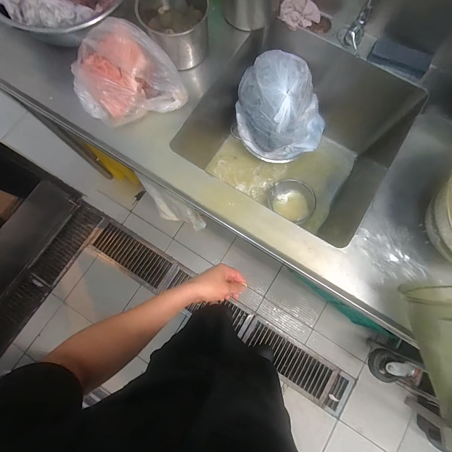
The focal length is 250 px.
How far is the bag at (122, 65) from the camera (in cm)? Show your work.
Edge pixels: (111, 17), (159, 112)
Real span: about 25.9 cm
Apparent span = sqrt((159 - 111)^2 + (112 - 17)^2) = 106 px
Depth = focal length * real span / apparent span = 250 * 25.9 / 106 = 61.1 cm
